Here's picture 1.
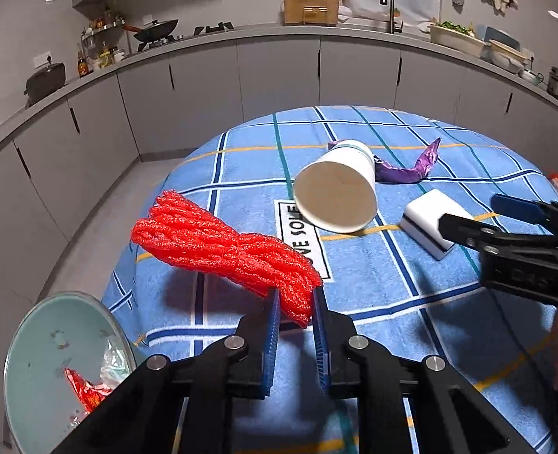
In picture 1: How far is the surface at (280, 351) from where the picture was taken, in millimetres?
139 mm
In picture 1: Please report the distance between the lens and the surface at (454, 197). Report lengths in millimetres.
251 mm
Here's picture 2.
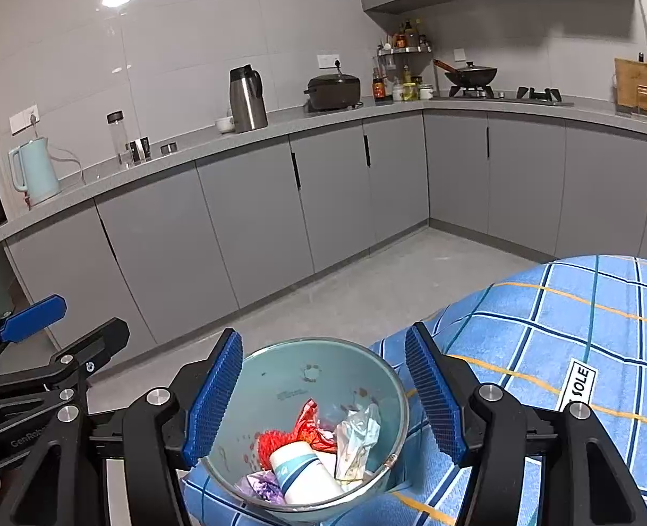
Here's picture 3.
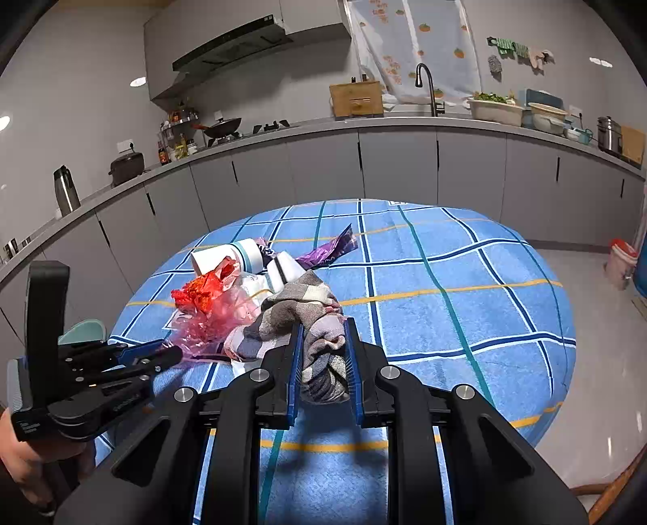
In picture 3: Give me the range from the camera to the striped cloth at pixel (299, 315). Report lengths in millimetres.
116 mm
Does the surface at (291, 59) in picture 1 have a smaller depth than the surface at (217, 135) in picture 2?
Yes
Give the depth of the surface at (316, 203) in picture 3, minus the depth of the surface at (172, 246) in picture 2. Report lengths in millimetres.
-561 mm
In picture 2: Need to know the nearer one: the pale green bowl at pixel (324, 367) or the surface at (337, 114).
The pale green bowl at pixel (324, 367)
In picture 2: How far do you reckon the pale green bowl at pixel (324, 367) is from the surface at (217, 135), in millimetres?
1211 mm
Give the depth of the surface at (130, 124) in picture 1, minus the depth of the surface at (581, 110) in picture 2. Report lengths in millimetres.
503 mm
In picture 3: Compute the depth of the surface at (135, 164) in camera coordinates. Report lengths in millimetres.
1249 mm
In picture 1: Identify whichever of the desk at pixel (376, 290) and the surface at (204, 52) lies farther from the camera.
The surface at (204, 52)
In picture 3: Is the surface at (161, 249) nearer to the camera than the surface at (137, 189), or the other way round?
The surface at (137, 189)
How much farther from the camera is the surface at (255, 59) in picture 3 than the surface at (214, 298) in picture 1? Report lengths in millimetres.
1310 mm
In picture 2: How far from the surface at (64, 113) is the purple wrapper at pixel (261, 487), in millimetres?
1678 mm
